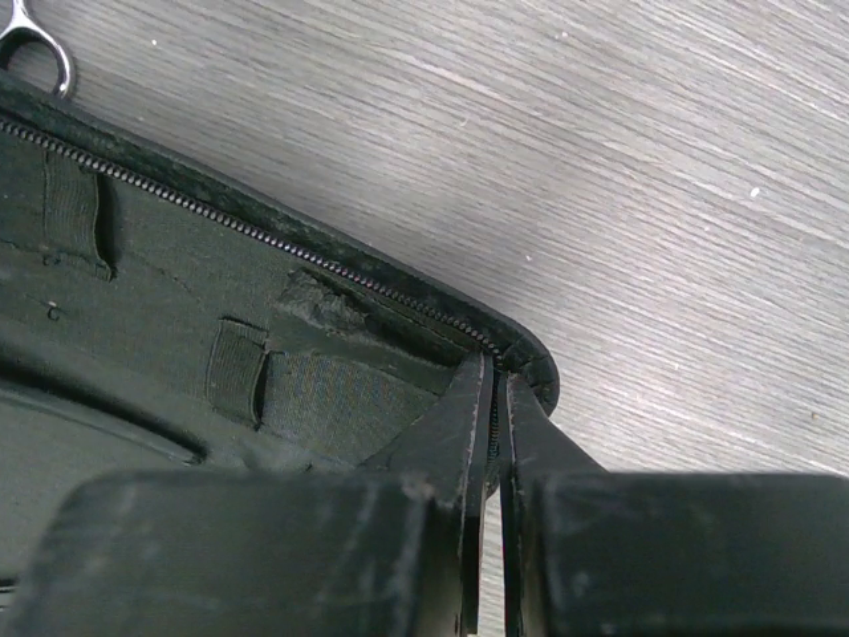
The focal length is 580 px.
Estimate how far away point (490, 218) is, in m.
0.207
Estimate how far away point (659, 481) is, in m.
0.035
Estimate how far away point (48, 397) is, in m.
0.189
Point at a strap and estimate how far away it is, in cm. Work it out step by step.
Location: (238, 358)
Endpoints: (207, 370), (263, 375)
Size in the image = sqrt((263 - 207)^2 + (375 - 370)^2) = 56 px
Physical size ≈ 1.8 cm
Depth = focal length * physical size / size in the image = 580 * 1.8 / 56 = 18.6 cm
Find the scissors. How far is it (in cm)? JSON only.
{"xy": [23, 32], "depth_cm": 18.5}
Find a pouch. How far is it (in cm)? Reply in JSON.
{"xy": [183, 332], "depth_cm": 18.5}
